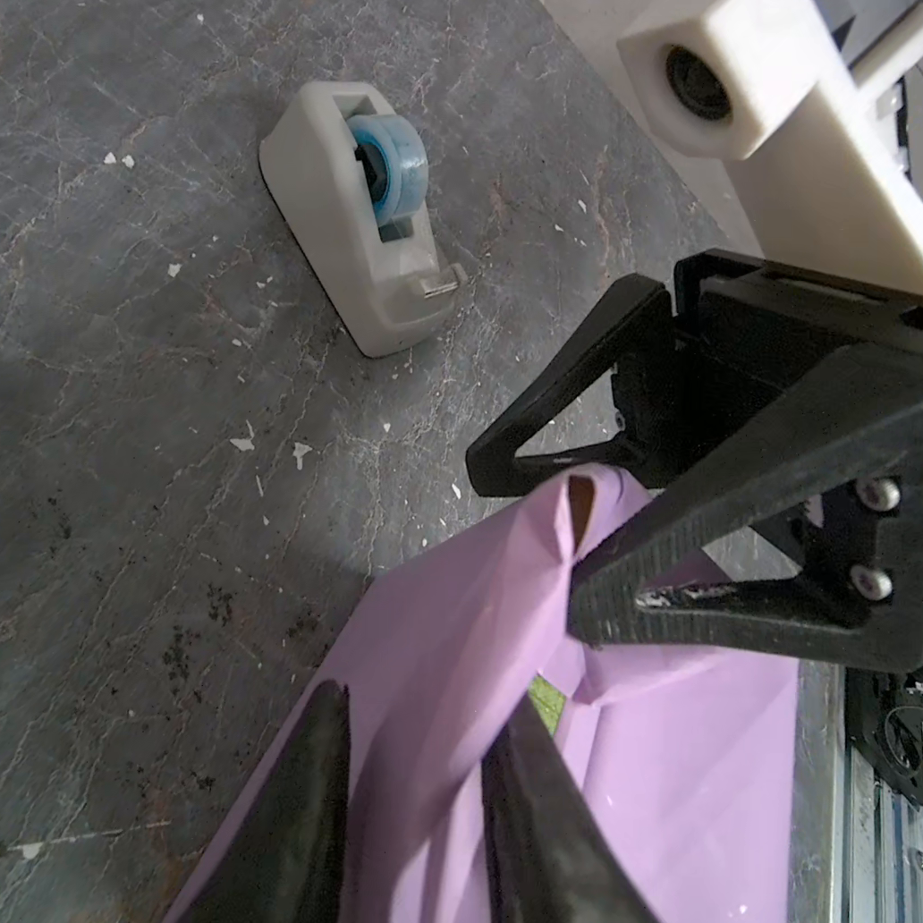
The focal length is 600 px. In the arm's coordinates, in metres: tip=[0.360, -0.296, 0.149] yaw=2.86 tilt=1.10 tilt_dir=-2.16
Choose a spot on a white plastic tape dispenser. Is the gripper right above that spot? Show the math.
White plastic tape dispenser: pixel (344, 165)
Where the gripper would land: (205, 747)
Offset right in the picture ≈ 0.012 m
Offset up in the picture ≈ 0.209 m
Picture right, in the arm's axes = (cos(yaw), sin(yaw)) = (cos(2.86), sin(2.86)) = (-0.961, 0.278)
Picture up, in the arm's axes = (-sin(yaw), cos(yaw)) = (-0.278, -0.961)
Move = offset right · picture right + offset up · picture up = 0.012 · (-0.961, 0.278) + 0.209 · (-0.278, -0.961) = (-0.070, -0.198) m
Target = tip + move = (0.360, -0.296) + (-0.070, -0.198) = (0.290, -0.494) m
Length of the move = √((-0.070)² + (-0.198)²) = 0.210 m
Lined up (within 0.02 m)? 0.210 ≥ 0.02, so no
